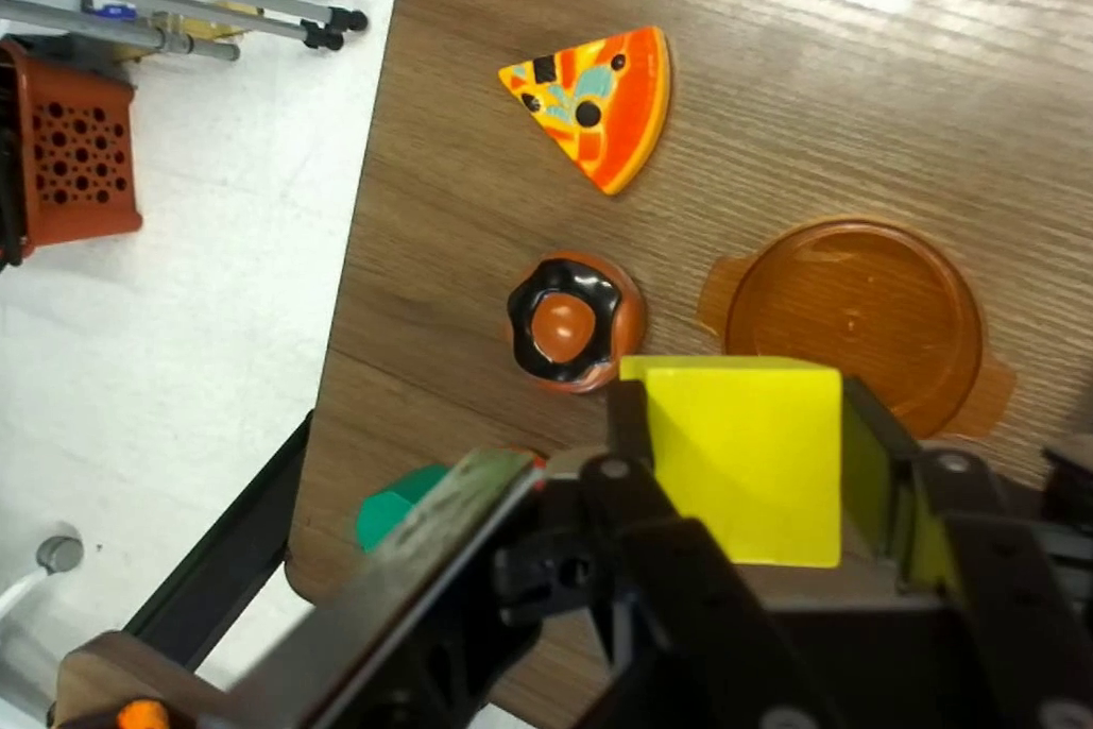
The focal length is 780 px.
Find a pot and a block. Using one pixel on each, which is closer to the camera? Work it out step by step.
Pot: pixel (855, 309), depth ≈ 29.5 cm
Block: pixel (747, 468), depth ≈ 15.8 cm
Comparison: 15.8 < 29.5
Closer: block
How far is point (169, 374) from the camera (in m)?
1.347
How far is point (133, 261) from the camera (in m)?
1.327
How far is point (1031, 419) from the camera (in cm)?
28.4
